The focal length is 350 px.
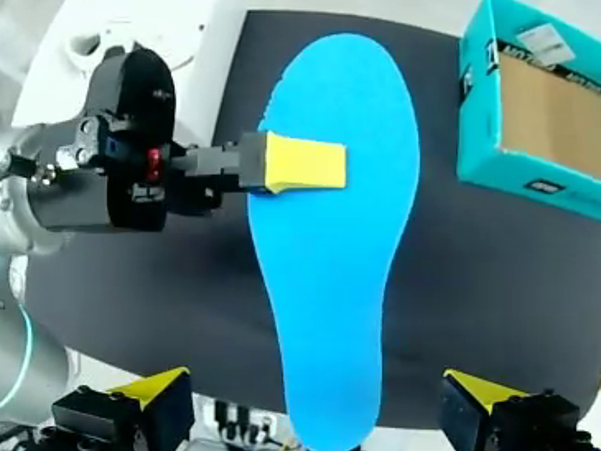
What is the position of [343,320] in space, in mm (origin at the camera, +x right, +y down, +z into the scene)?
(22, 50, 178)

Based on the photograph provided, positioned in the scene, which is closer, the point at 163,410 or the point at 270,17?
the point at 163,410

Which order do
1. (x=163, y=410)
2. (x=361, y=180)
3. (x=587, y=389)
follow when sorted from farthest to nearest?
(x=587, y=389), (x=361, y=180), (x=163, y=410)

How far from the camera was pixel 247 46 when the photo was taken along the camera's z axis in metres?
0.58

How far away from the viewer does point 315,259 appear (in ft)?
0.58

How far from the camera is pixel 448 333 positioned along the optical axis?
1.601ft

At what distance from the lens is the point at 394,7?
54.53 inches

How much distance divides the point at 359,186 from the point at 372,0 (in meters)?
1.65

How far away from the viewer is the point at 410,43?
0.55 m

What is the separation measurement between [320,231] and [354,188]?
0.091ft

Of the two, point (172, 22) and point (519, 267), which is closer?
point (519, 267)

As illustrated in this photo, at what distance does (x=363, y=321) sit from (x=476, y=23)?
525mm

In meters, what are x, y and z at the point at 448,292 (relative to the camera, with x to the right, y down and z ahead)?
(0.228, 0.100, 0.496)

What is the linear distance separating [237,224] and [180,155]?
1.212 ft

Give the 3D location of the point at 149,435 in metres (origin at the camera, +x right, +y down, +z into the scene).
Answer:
(-0.042, 0.055, 0.075)

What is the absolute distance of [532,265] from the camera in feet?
1.60

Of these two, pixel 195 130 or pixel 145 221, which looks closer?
pixel 145 221

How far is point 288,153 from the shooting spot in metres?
0.16

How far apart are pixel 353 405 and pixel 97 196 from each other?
0.606 ft

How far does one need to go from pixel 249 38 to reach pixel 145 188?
0.53 meters

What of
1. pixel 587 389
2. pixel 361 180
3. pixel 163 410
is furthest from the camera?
pixel 587 389

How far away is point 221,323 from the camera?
522mm

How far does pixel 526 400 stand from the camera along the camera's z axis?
0.07 meters
